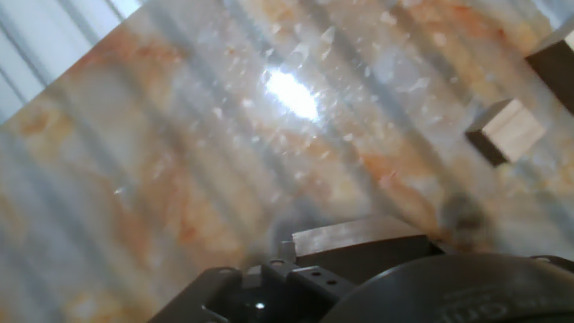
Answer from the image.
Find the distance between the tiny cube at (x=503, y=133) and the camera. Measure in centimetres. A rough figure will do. 29 cm
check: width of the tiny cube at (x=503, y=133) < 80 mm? yes
